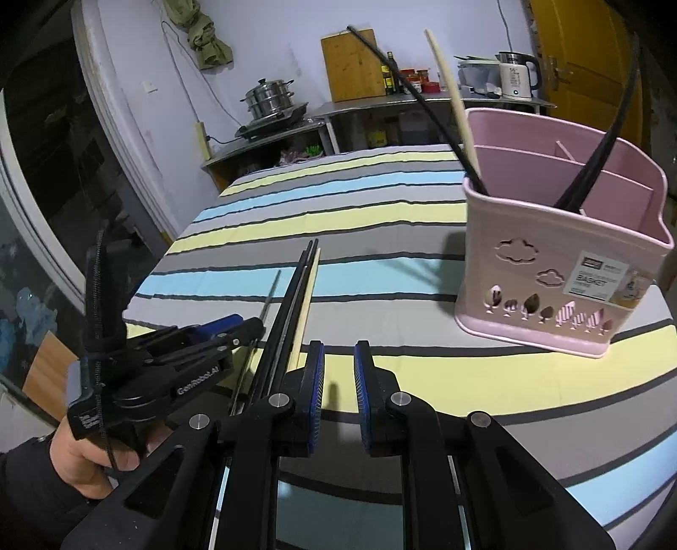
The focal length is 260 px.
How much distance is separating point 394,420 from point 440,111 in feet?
5.149

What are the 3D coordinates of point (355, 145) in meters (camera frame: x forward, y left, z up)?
(1.317, -0.106, 0.776)

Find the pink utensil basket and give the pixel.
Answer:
(562, 270)

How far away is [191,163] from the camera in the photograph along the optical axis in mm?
1135

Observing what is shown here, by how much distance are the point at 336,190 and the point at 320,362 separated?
338 millimetres

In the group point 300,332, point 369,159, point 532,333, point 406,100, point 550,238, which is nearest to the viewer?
point 550,238

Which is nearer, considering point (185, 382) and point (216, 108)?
point (185, 382)

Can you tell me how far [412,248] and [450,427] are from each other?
20.5cm

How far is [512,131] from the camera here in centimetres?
13.3

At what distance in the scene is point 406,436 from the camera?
6.3 cm

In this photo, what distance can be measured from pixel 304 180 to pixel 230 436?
464mm

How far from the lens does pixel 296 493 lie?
0.125 m

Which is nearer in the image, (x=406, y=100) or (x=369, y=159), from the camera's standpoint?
(x=369, y=159)

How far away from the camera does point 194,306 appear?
28.7cm

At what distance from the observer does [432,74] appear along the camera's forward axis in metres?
1.017

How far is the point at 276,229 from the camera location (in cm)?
35.3

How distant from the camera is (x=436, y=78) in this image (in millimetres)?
1020

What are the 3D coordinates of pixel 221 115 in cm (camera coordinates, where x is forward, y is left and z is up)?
(128.1, 73.0, 106.4)
